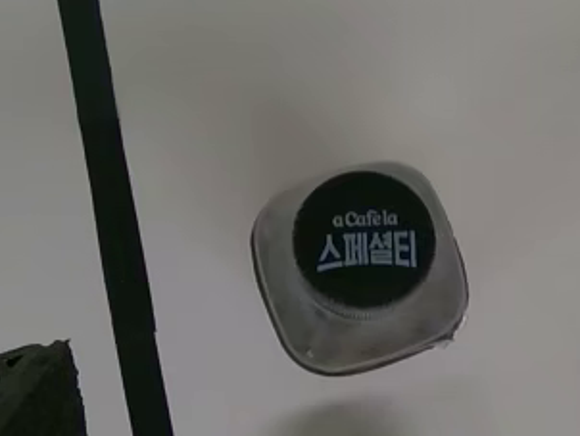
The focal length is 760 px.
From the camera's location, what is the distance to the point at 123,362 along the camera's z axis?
36.5 centimetres

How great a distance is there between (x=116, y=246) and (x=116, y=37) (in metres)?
0.10

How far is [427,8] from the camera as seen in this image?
15.46 inches

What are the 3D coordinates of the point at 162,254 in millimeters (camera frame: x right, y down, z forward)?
(-60, 18, 374)

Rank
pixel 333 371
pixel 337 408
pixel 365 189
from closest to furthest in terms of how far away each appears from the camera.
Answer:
pixel 365 189, pixel 333 371, pixel 337 408

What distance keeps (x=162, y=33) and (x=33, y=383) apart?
0.32m

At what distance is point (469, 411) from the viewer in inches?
13.72

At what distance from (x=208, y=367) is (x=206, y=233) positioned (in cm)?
6.5

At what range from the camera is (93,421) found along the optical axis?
14.16 inches

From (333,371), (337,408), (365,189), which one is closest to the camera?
(365,189)

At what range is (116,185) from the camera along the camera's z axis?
0.38m

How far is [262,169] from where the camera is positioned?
380mm

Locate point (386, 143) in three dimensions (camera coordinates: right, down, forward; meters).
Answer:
(0.049, -0.037, 0.379)

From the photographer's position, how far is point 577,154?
372 mm

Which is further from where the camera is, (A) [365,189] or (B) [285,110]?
(B) [285,110]

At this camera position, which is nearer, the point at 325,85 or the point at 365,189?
the point at 365,189

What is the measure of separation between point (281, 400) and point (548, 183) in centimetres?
17.0

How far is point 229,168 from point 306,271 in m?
0.19

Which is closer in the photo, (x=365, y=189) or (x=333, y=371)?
(x=365, y=189)

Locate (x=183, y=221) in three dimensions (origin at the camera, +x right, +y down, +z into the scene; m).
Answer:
(-0.050, 0.003, 0.377)

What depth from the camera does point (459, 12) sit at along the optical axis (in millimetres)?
391

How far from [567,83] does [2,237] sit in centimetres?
28.8

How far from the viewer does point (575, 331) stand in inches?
13.90
